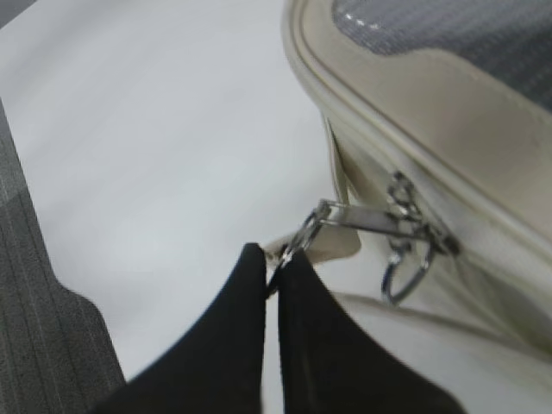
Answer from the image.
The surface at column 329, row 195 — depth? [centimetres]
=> 26 cm
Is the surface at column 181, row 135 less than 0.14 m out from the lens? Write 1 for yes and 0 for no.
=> 0
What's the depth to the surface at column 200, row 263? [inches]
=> 11 in
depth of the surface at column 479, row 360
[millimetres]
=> 194 mm
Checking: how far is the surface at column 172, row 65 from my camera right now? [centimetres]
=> 37 cm
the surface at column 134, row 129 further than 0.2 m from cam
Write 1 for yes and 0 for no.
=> 1
